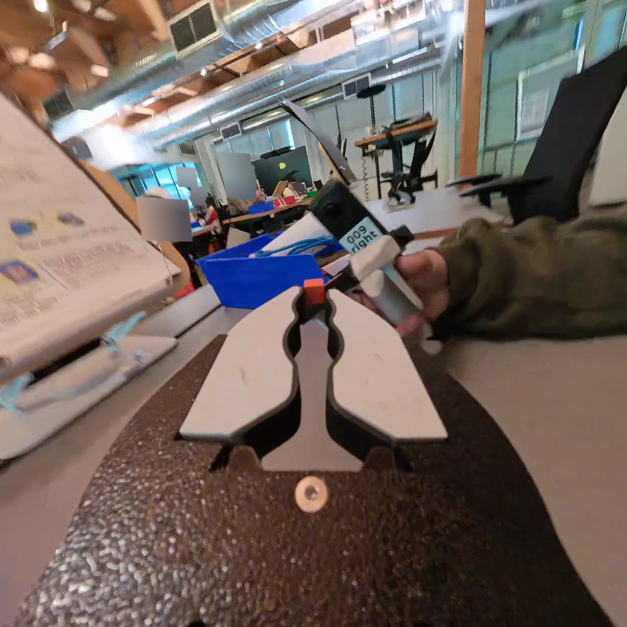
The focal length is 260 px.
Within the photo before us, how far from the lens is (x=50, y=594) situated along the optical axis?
0.134 ft

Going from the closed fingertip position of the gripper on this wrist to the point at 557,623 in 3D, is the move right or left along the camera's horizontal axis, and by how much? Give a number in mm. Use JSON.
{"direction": "right", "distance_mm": 34}

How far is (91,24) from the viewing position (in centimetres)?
354.3

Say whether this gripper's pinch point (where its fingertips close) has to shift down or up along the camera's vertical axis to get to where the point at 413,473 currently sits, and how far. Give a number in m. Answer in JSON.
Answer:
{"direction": "down", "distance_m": 0.045}

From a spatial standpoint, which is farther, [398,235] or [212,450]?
[398,235]

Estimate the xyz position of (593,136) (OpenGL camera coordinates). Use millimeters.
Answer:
(845, 534, -793)

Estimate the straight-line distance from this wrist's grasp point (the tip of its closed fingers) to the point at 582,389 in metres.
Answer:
0.223

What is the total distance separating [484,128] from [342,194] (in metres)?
6.495

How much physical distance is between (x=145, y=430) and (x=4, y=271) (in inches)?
13.45

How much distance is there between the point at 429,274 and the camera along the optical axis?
0.827ft

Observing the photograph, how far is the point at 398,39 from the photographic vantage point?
443.2 centimetres

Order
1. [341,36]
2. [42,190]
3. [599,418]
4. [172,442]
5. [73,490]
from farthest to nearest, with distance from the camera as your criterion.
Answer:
[341,36] > [42,190] > [73,490] > [599,418] > [172,442]

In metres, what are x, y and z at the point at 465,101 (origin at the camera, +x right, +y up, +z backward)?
(1.778, 2.471, -3.070)

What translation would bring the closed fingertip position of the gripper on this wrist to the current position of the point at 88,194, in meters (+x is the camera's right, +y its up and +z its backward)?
(-0.318, 0.157, -0.228)

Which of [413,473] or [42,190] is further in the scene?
[42,190]

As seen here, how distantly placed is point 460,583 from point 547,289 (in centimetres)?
30.0

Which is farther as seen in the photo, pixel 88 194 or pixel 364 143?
pixel 364 143

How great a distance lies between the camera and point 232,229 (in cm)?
346.7

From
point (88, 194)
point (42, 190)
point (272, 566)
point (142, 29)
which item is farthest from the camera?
point (142, 29)

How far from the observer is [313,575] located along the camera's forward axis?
0.131 ft

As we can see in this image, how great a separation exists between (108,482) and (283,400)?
40 millimetres

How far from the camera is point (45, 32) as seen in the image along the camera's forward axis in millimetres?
3337

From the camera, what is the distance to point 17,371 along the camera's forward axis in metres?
0.238

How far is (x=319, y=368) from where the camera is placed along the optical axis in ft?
0.963

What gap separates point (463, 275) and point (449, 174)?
5.752 meters

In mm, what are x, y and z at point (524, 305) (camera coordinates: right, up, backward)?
(206, 8, -257)

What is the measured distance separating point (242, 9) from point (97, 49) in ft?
8.638
